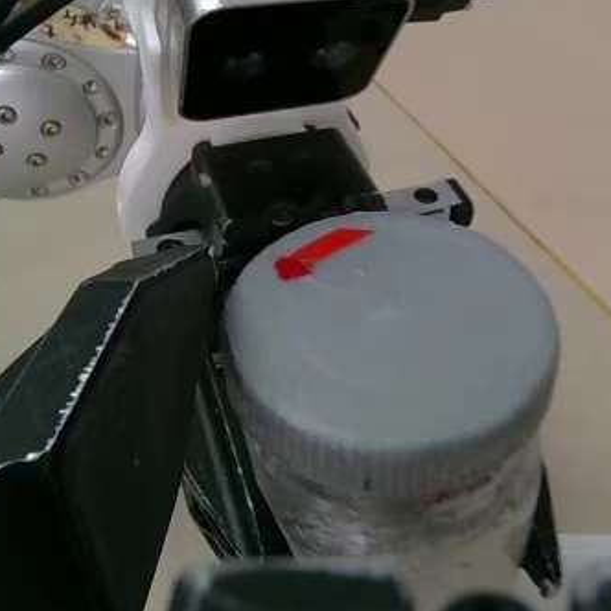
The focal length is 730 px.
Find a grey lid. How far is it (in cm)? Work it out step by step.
Position in the image: (391, 324)
Edges: (229, 354), (556, 354)
Span in pixels = 556 − 229 = 327 px
True span ≈ 4.4 cm
Depth = focal length × true span / span in pixels = 730 × 4.4 / 327 = 9.8 cm
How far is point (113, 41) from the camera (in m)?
0.20
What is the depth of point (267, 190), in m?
0.16
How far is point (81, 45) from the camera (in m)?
0.20
